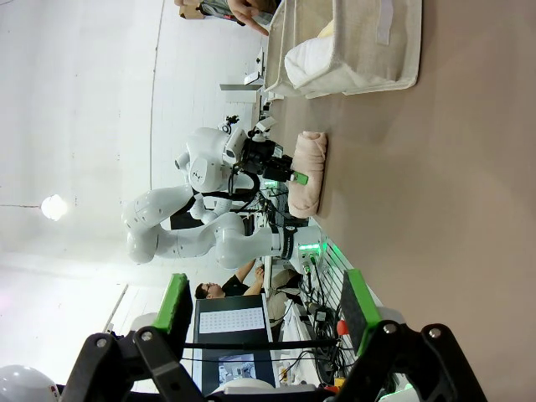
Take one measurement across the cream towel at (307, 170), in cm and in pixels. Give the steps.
True span ≈ 22.3 cm
Edges: (301, 218), (312, 132)
Span in pixels = √((312 − 301)² + (218 − 132)²) = 87 px
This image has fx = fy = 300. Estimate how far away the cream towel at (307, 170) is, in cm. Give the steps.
Depth = focal length × true span / span in pixels = 300 × 22.3 / 87 = 76.9 cm
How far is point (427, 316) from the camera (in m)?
0.320
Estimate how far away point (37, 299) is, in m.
3.023
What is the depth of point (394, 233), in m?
0.418
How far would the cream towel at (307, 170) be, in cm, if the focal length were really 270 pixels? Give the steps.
Depth = focal length × true span / span in pixels = 270 × 22.3 / 87 = 69.2 cm
